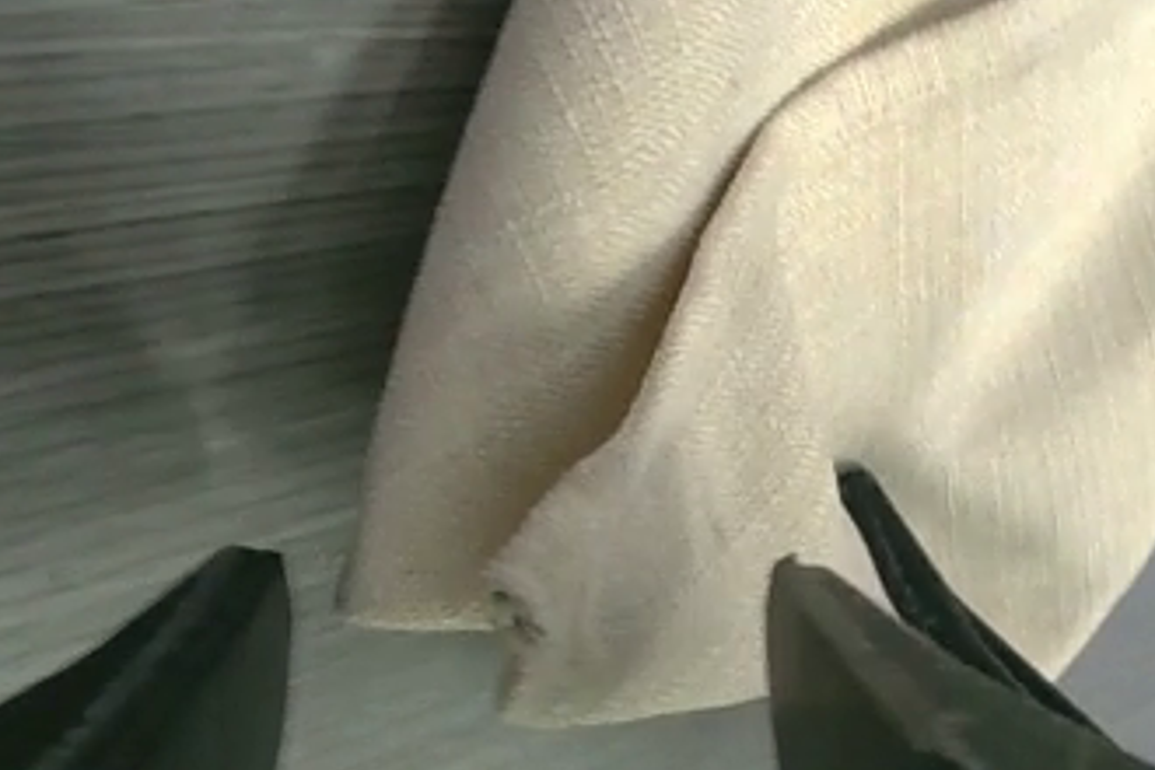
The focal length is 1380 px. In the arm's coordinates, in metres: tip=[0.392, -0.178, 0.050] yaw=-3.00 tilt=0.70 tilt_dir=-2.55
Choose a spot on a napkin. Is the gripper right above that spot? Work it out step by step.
Napkin: at (974, 54)
Where the gripper would land: (408, 474)
Offset right in the picture ~ 0.097 m
Offset up in the picture ~ 0.032 m
Picture right, in the arm's axes = (cos(yaw), sin(yaw)) = (cos(-3.00), sin(-3.00)) = (-0.990, -0.141)
Picture up, in the arm's axes = (-sin(yaw), cos(yaw)) = (0.141, -0.990)
Move = offset right * picture right + offset up * picture up = 0.097 * (-0.990, -0.141) + 0.032 * (0.141, -0.990) = (-0.092, -0.045) m
Target = tip + move = (0.392, -0.178) + (-0.092, -0.045) = (0.300, -0.223) m
Length of the move = sqrt((-0.092)**2 + (-0.045)**2) = 0.102 m
Lined up (within 0.02 m)? 0.102 >= 0.02, so no
